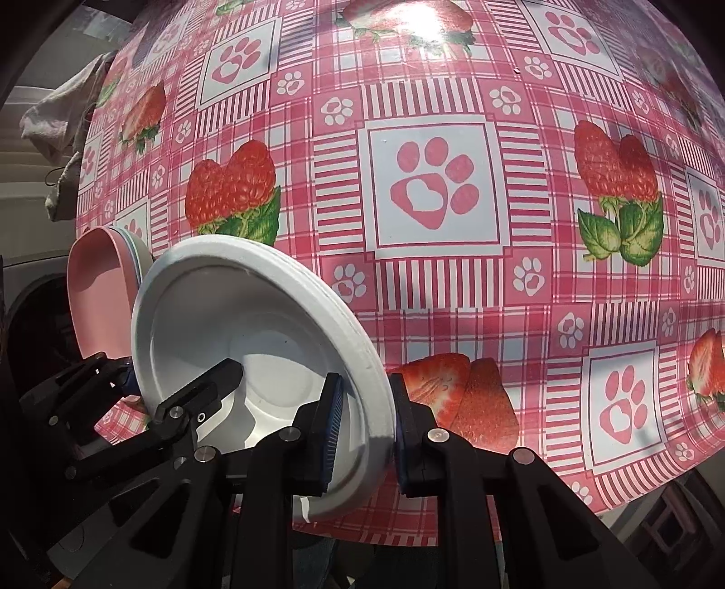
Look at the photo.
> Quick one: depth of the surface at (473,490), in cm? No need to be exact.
Roughly 5 cm from the viewpoint.
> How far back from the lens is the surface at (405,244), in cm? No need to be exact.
14 cm, roughly.
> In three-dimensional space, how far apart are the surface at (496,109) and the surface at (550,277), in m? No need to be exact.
Straight line: 0.10 m.
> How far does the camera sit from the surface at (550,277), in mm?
Maybe 130 mm.
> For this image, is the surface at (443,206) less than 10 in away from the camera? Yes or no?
yes
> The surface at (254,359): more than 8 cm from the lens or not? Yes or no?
yes
